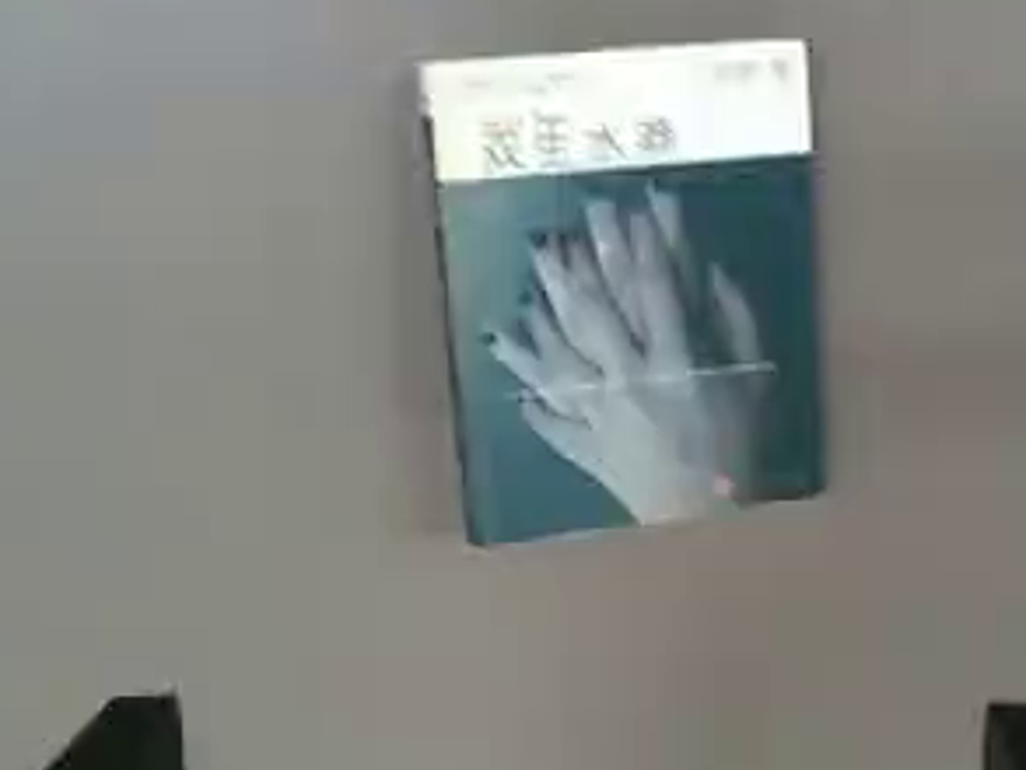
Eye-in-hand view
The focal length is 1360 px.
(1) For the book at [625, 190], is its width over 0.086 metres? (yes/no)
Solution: Yes
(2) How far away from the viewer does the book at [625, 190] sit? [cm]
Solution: 59 centimetres
